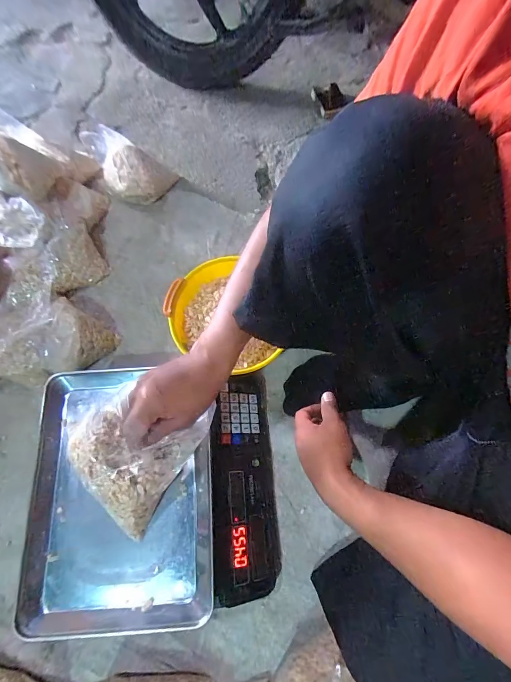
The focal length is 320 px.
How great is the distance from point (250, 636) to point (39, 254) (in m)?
0.72

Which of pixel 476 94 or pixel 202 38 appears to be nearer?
pixel 476 94

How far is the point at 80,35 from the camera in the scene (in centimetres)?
102.3

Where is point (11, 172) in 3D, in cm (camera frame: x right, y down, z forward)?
(-42.7, -28.9, 58.0)

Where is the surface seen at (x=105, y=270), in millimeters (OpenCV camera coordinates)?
(-308, -140, 668)

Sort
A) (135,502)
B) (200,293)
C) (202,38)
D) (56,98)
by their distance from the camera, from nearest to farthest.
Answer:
1. (135,502)
2. (200,293)
3. (56,98)
4. (202,38)

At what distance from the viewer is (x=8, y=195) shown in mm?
592

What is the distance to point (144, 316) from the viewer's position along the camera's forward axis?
2.082 ft

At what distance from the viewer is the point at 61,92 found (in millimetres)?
935

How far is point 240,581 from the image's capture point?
15.91 inches

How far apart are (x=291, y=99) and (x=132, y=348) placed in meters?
0.84

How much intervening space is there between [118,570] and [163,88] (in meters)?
1.06

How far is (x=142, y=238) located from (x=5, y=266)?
258 millimetres

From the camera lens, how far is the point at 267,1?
30.79 inches

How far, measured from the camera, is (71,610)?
362mm

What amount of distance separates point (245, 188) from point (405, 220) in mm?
596

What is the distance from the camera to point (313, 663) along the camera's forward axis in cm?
37.8

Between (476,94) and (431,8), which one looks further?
(431,8)

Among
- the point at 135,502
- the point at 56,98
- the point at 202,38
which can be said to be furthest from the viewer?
the point at 202,38

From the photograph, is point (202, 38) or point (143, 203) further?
point (202, 38)

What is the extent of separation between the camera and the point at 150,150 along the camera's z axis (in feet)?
2.64

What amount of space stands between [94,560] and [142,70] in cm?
110.9

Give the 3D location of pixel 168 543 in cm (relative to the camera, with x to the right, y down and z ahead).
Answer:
(-11.4, 26.6, 39.6)
